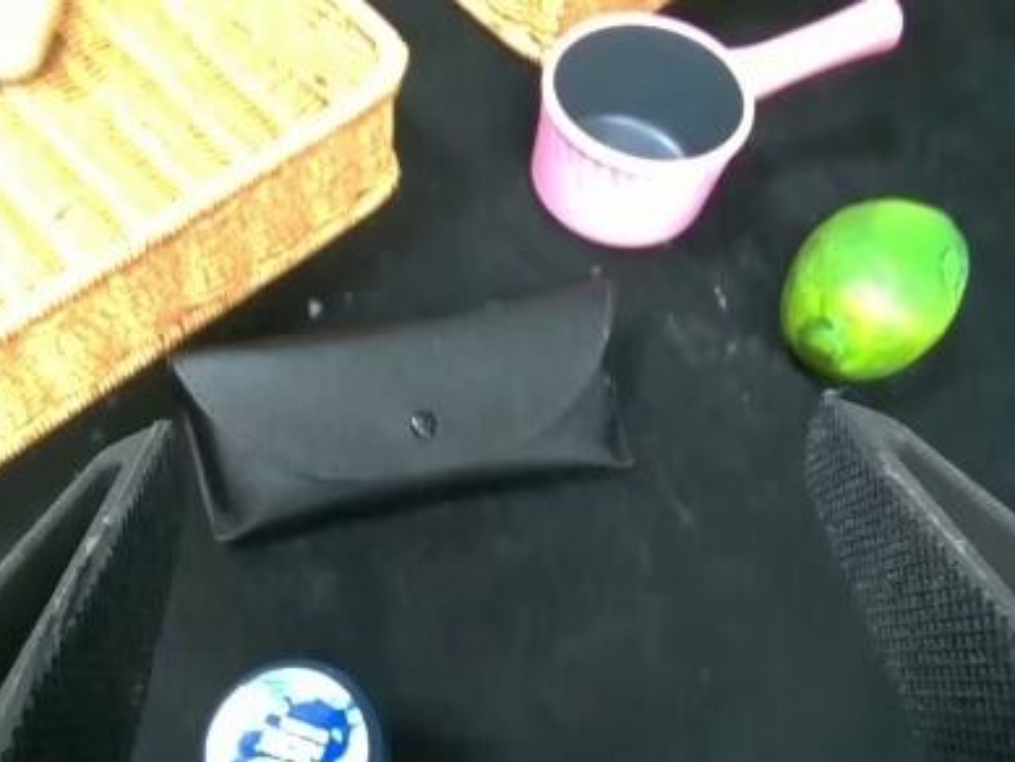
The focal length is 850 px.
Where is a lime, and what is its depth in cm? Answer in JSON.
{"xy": [875, 285], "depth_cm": 31.3}
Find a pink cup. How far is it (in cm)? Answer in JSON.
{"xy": [648, 90], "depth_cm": 38.3}
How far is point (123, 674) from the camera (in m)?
0.098
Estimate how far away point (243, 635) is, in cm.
30.2
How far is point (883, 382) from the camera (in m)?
0.358
